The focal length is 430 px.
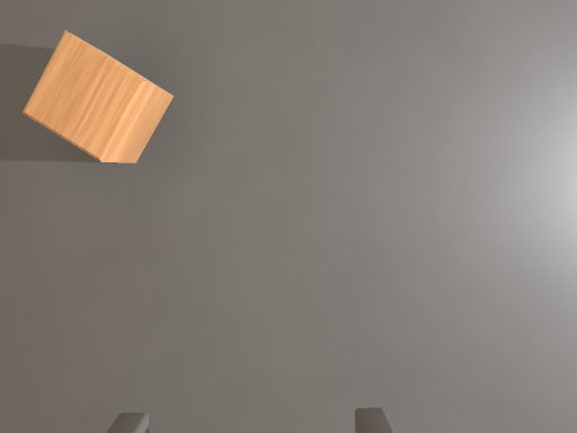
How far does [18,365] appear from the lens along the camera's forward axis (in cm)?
26.7

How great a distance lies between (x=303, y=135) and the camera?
0.800ft

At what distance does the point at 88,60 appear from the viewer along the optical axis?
20.0 centimetres

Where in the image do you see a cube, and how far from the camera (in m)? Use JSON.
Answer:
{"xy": [97, 102], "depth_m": 0.202}

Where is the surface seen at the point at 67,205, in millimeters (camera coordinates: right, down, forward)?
(-132, -6, 254)

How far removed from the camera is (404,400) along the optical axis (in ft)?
0.850

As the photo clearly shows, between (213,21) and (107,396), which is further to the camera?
(107,396)

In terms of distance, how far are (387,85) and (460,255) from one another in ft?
0.348

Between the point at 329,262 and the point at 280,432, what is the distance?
0.112 m

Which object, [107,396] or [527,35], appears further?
[107,396]

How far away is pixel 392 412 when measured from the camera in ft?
0.854

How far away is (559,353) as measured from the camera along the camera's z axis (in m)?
0.252

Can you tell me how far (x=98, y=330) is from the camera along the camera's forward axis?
0.262 metres

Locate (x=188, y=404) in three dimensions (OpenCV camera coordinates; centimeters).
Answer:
(-6.2, 11.6, 26.5)

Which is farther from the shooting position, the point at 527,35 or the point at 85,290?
the point at 85,290

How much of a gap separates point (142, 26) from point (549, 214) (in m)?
0.254

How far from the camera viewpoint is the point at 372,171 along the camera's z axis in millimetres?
245

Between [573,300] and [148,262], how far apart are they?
9.86 inches
